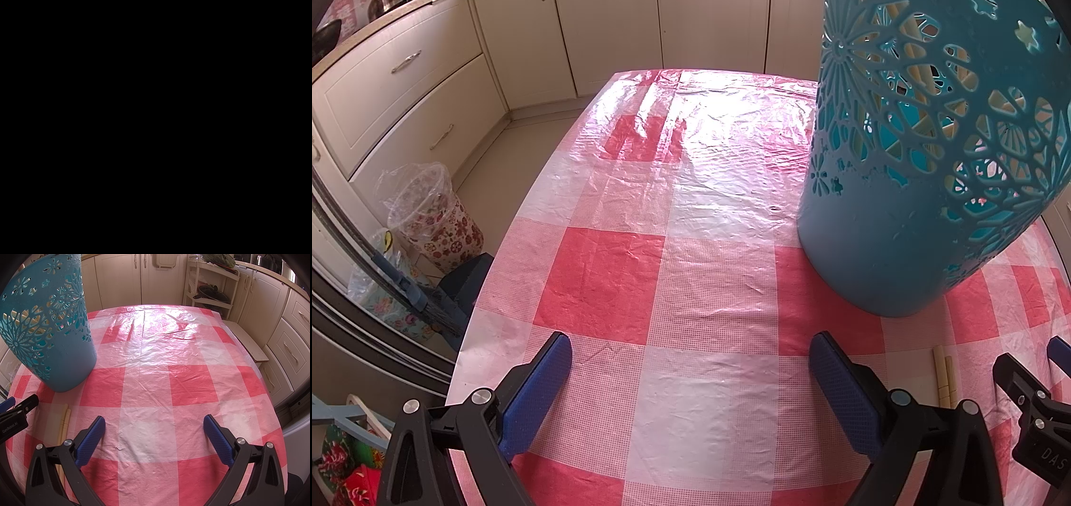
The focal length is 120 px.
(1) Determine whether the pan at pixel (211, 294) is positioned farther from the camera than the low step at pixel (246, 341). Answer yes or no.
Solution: Yes.
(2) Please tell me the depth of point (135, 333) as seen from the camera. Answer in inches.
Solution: 7.6 inches.
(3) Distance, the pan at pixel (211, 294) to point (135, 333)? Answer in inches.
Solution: 34.8 inches.
